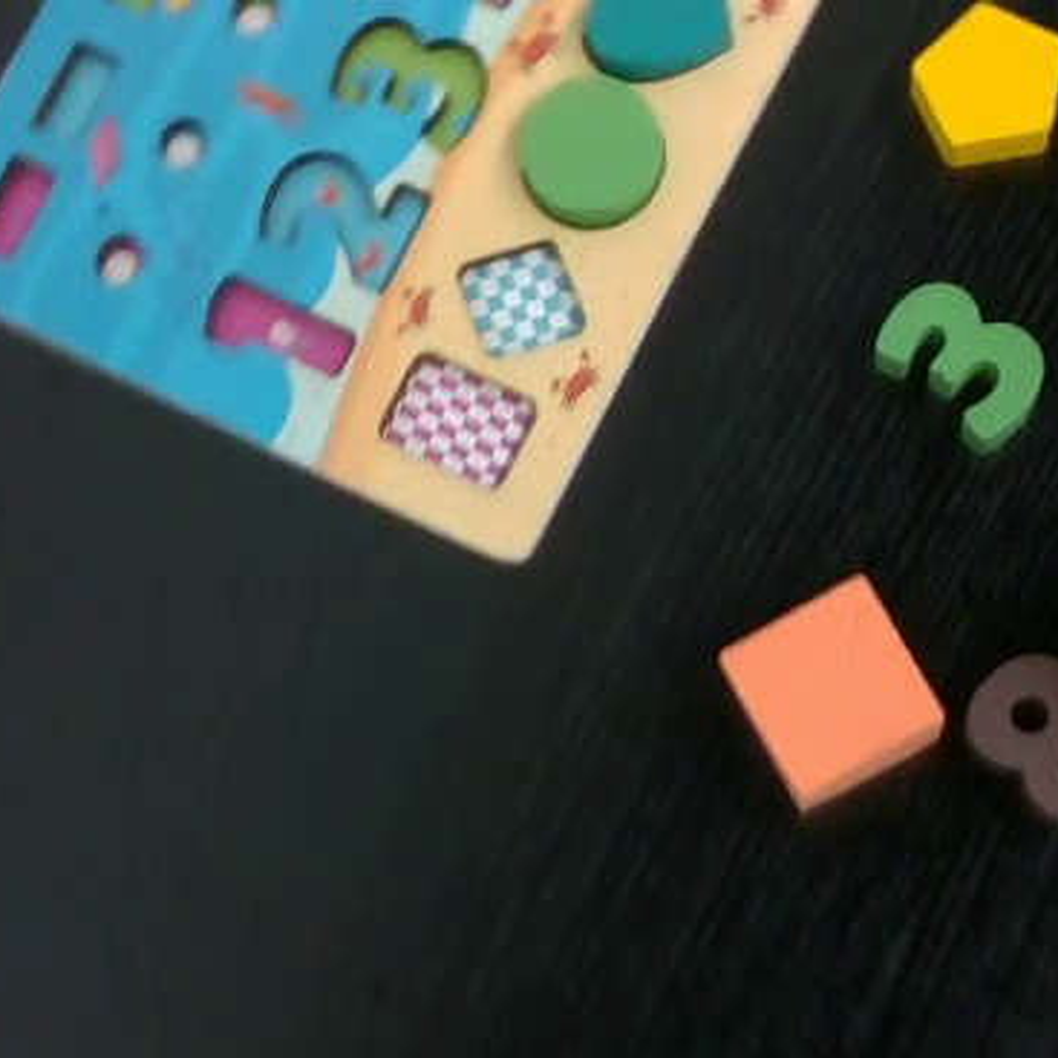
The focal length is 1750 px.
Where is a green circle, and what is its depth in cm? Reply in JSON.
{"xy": [589, 151], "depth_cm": 44.4}
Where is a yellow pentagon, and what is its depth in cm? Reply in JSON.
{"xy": [987, 79], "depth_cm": 42.9}
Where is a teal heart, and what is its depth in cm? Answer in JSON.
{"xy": [681, 44], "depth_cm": 44.7}
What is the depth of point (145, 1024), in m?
0.42
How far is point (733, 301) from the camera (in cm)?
43.5
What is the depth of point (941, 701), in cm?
40.5
